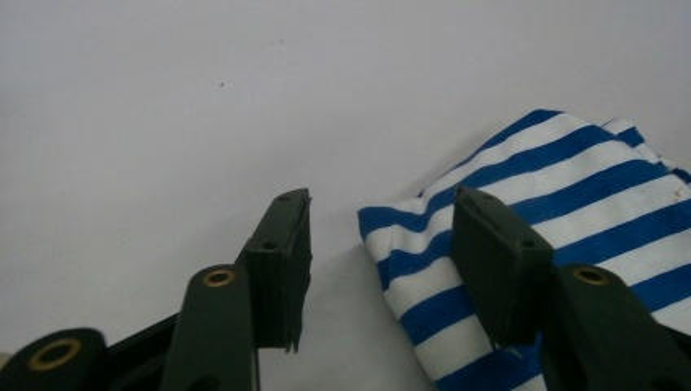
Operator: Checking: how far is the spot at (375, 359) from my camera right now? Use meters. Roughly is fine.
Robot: 0.11 m
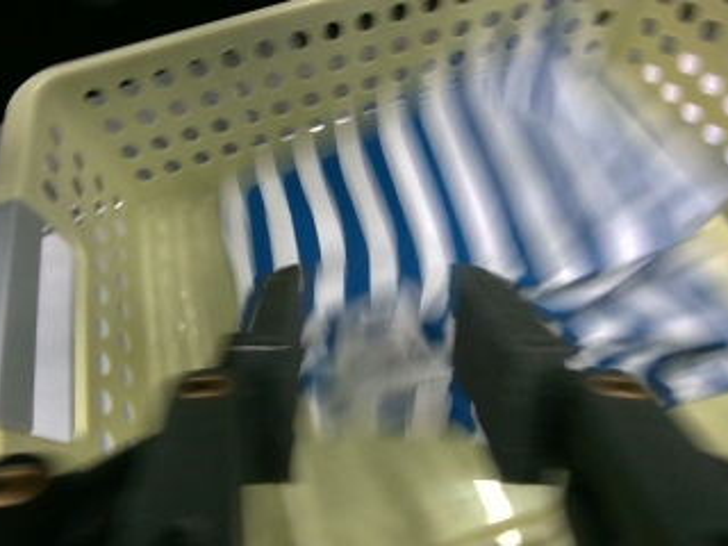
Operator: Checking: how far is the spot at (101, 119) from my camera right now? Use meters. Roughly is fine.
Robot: 0.21 m
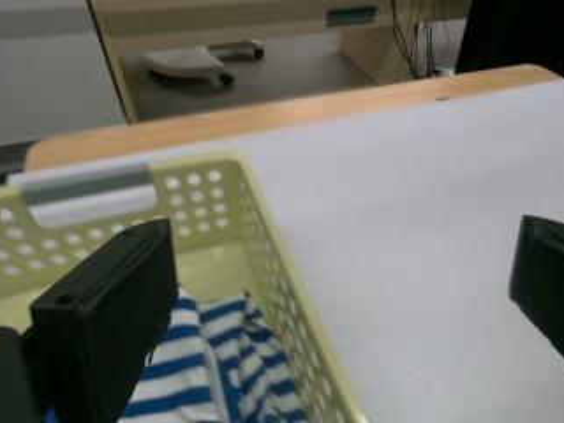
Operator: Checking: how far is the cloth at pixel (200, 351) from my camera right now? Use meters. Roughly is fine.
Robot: 0.22 m
